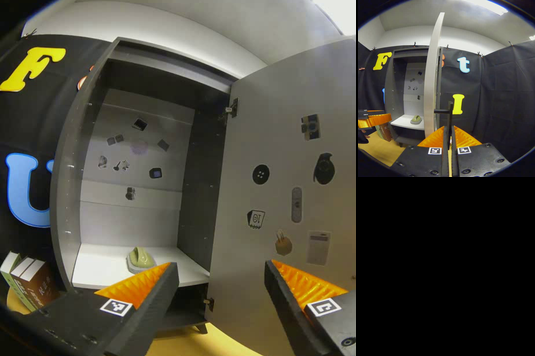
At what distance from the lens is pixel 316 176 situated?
215mm

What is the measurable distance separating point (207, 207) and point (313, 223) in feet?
0.98

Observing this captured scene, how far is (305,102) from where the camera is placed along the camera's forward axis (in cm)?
24.5

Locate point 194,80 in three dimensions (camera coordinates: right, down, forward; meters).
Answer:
(0.030, -0.296, 0.432)

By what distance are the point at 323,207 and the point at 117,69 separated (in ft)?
1.90

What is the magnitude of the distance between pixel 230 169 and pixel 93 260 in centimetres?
46.4

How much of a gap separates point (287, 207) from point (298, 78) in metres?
0.29

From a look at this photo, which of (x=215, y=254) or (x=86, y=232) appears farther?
(x=86, y=232)

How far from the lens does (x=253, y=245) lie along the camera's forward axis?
0.30 meters

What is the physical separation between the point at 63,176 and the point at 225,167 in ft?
1.18

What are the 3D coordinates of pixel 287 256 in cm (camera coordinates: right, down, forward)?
(16.6, 14.6, 23.1)

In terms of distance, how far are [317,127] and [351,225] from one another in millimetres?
181

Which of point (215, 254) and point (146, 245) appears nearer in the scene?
point (215, 254)

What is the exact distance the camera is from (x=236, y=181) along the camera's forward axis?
15.12 inches

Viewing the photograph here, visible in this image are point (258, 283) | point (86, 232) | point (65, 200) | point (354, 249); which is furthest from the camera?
point (86, 232)

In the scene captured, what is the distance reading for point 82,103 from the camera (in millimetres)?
320

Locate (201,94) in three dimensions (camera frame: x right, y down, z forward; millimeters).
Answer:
(61, -293, 515)

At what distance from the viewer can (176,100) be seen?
0.62 metres

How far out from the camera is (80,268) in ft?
1.19

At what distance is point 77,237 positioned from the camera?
47.3 centimetres

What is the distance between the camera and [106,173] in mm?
595

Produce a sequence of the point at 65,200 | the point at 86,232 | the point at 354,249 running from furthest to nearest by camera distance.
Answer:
the point at 86,232, the point at 65,200, the point at 354,249

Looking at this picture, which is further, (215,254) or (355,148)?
(215,254)
